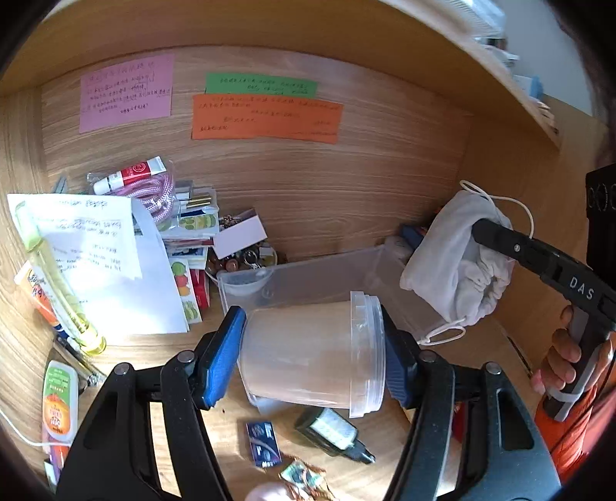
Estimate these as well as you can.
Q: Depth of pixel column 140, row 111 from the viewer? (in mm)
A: 207 millimeters
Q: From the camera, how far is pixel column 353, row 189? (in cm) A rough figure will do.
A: 40 centimeters
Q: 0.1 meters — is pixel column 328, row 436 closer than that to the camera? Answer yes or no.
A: no
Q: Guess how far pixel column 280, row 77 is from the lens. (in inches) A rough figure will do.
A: 10 inches
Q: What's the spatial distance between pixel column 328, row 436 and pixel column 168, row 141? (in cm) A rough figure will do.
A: 38 centimeters
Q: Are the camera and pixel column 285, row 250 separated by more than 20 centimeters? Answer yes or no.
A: yes
